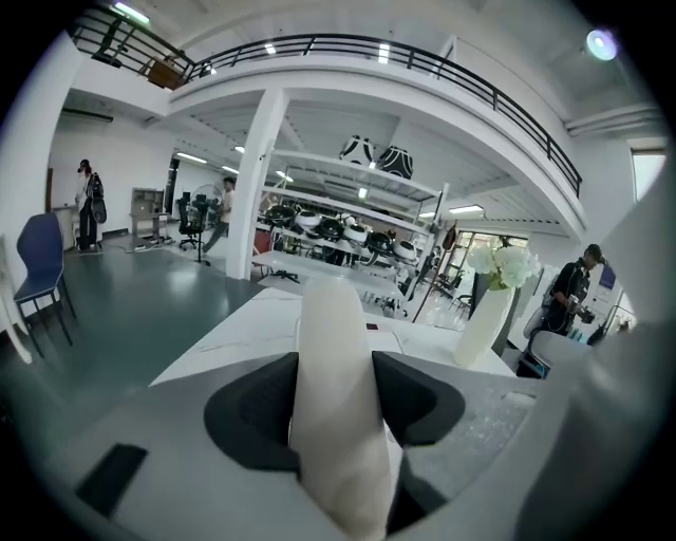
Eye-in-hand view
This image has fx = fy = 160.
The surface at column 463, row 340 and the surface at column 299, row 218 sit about 170 centimeters from each other.
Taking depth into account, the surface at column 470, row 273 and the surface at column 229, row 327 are 592 centimeters apart.
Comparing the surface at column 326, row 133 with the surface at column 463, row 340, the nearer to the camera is the surface at column 463, row 340.
